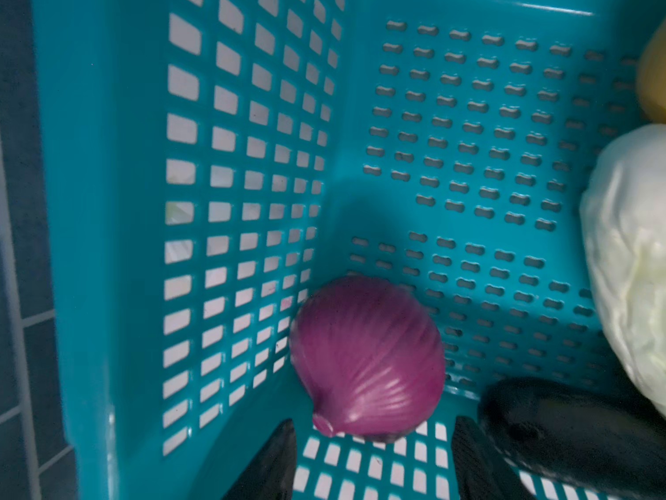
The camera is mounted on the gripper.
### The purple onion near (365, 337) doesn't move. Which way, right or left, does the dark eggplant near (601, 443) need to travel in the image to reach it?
left

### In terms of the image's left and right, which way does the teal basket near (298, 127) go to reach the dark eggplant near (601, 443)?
right

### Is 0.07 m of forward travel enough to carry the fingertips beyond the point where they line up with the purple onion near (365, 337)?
yep

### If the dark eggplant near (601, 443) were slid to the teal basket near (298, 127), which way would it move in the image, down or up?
up

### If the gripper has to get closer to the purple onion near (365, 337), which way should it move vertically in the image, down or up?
up

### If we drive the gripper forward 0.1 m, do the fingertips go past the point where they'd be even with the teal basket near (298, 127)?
yep

